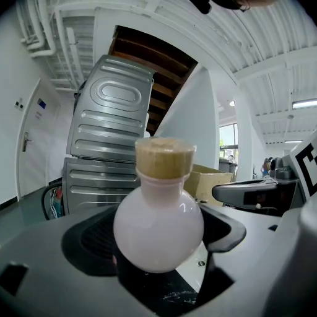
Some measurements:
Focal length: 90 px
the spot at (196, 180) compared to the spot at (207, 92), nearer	The spot at (196, 180).
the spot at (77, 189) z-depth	0.43 meters.
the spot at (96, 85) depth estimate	0.45 meters.
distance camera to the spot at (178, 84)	1.33 meters.
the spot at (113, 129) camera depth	0.53 meters.
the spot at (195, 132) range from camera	1.22 meters.
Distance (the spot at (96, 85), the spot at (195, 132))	1.20 meters.
